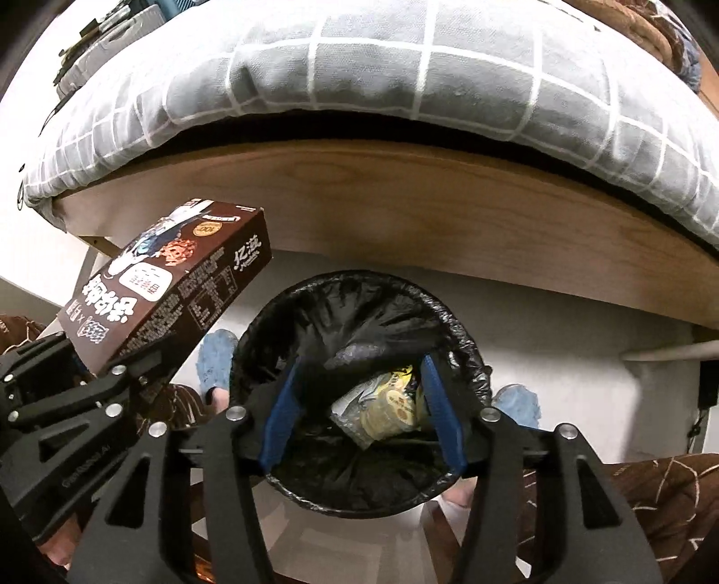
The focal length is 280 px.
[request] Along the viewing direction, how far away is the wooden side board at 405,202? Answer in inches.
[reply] 7.9 inches.
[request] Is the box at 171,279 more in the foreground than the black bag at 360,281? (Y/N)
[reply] Y.
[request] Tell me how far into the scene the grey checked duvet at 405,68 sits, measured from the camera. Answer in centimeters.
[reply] 8.8 centimeters.
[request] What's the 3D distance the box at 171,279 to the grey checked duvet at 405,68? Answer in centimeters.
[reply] 15.1 centimeters.
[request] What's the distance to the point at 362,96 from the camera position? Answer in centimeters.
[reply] 10.2 centimeters.
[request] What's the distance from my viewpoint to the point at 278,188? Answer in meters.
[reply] 0.210 meters.
